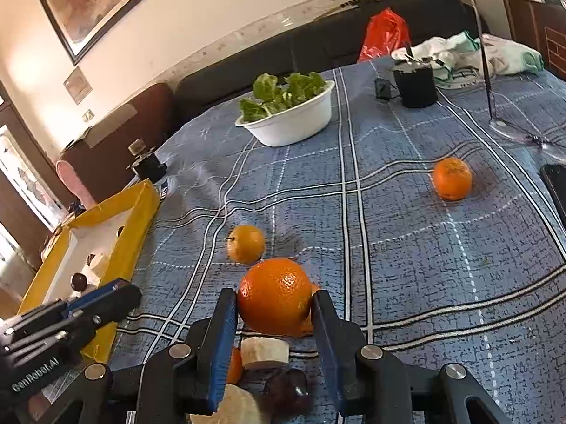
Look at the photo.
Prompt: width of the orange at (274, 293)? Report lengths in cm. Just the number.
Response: 3.1

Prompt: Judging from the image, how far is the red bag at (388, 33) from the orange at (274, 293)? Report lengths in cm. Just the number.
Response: 101.1

